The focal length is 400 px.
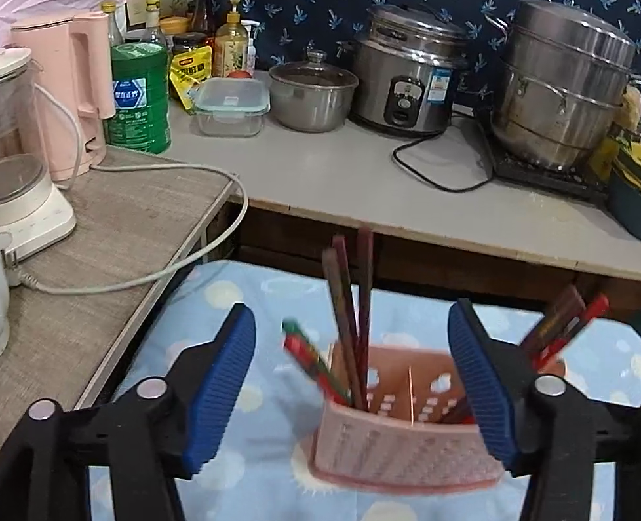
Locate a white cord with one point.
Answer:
(163,273)

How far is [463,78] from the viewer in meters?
0.950

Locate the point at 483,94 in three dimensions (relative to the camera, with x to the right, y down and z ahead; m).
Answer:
(0.448, -0.450, 0.976)

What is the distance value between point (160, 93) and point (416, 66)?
0.486 meters

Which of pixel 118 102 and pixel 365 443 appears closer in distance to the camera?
pixel 365 443

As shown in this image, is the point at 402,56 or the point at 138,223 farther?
the point at 402,56

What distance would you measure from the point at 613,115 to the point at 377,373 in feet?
2.408

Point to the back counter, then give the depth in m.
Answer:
(349,182), 0.665 m

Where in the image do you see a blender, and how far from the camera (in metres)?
(13, 142), 0.447 metres

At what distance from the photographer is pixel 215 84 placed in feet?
2.531

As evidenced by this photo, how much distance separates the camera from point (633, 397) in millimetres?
393

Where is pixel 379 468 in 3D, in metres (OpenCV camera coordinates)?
(0.044, 0.170, 0.293)

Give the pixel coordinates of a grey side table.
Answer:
(118, 222)

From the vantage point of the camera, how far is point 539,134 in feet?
2.186

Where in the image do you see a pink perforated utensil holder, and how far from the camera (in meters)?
(400, 459), 0.274 meters

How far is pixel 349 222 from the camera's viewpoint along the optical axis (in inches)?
23.33

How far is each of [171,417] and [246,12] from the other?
1.166 metres

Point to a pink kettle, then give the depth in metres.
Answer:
[73,91], 0.454 metres

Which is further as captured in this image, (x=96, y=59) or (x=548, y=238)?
(x=548, y=238)

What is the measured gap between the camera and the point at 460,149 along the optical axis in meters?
0.831

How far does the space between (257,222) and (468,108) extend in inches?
26.79

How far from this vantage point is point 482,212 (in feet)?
2.105

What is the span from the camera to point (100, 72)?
442 millimetres
